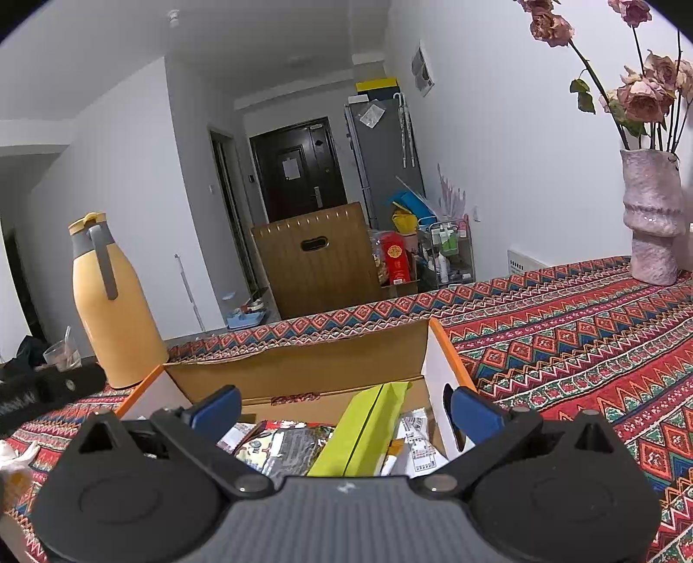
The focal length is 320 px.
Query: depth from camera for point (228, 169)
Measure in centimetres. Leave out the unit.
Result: 347.4
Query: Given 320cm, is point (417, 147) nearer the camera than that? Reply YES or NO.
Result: YES
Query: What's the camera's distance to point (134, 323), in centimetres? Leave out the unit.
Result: 47.1
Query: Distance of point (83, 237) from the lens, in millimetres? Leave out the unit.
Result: 403
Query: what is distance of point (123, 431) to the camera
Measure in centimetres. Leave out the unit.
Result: 6.7
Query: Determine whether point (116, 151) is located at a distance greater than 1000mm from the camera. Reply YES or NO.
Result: YES
